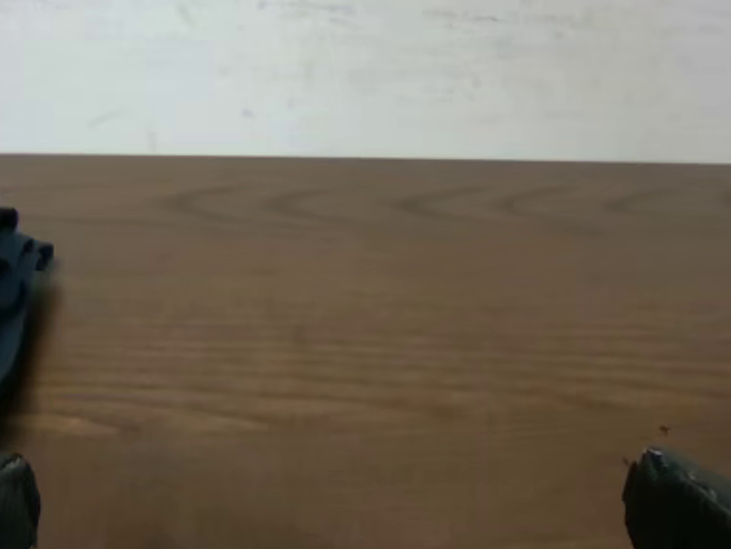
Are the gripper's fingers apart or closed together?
The gripper's fingers are apart.
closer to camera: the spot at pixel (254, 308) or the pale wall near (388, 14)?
The spot at pixel (254, 308)
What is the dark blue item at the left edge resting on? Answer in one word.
Table
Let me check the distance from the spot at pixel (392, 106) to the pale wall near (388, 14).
About 85 mm
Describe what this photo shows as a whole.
A brown wood-grain tabletop fills most of the view, with a scuffed, pale surface beyond its far edge. A dark blue item that looks like fabric is partly in view on the left. Two dark gripper fingers show at the bottom corners, and the middle of the table is clear.
